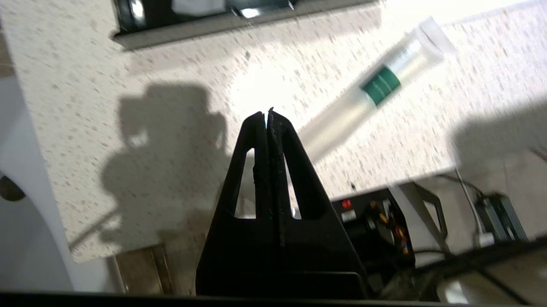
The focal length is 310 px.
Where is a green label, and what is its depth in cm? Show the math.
Pixel: (383, 83)
Opposite edges: (369, 96), (393, 74)
Size in pixels = sqrt((393 - 369)^2 + (96 - 74)^2) = 33 px
Real size ≈ 2.6 cm
Distance from the camera = focal length * real size / size in pixels = 310 * 2.6 / 33 = 24.4 cm
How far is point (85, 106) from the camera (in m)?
0.259
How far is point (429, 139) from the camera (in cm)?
27.8
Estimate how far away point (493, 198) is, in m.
1.207
